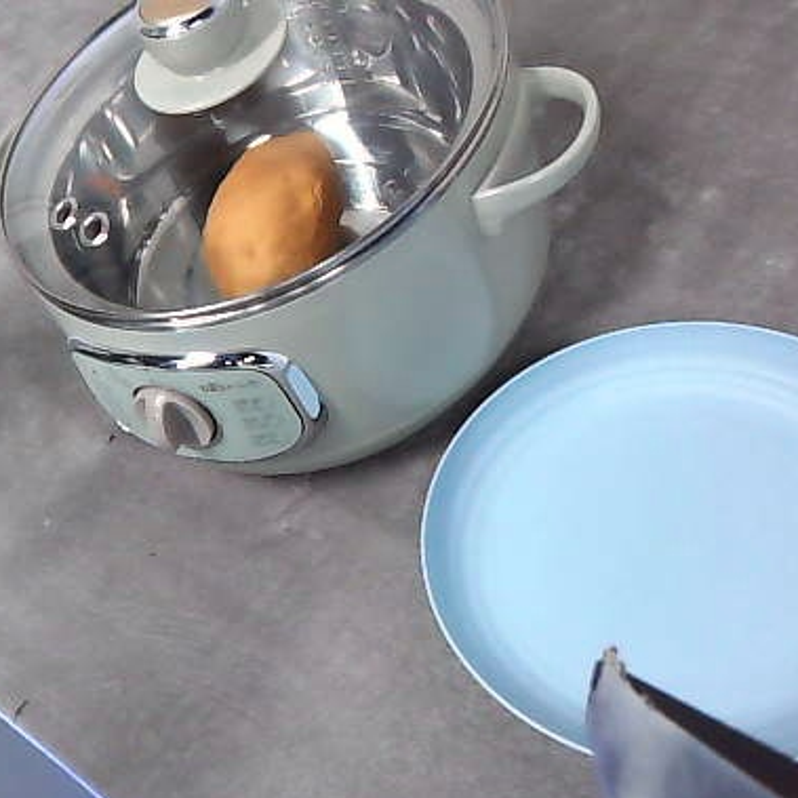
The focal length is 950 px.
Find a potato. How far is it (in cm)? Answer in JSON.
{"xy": [274, 211], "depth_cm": 43.9}
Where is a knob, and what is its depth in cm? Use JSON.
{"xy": [182, 422], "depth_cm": 41.4}
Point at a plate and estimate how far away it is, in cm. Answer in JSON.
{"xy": [681, 493], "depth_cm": 40.5}
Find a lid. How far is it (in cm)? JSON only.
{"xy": [110, 177], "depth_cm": 49.2}
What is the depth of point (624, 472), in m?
0.418
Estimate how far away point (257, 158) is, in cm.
45.4
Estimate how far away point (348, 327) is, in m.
0.380
